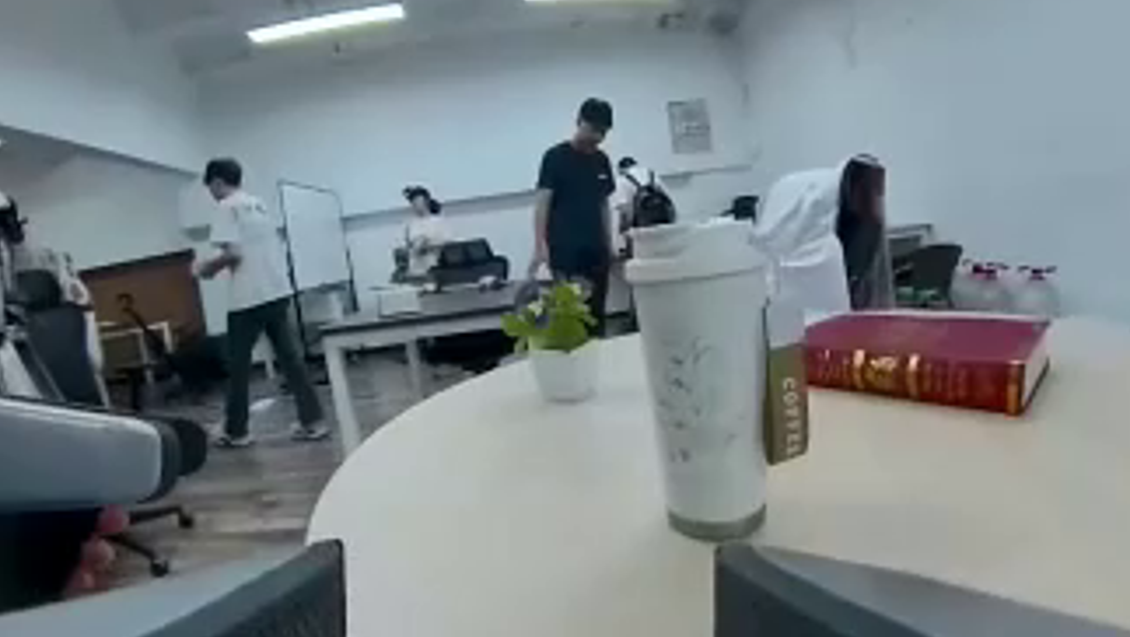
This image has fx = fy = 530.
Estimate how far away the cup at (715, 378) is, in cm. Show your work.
Actual size ≈ 6.9 cm
Edge pixels: (649, 389), (763, 371)
Apparent size = √((763 - 649)² + (389 - 371)²) = 115 px
Distance = focal length · actual size / apparent size = 530 · 6.9 / 115 = 31.8 cm
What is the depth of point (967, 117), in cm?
257.1
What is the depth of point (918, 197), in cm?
310.5
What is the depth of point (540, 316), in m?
0.66
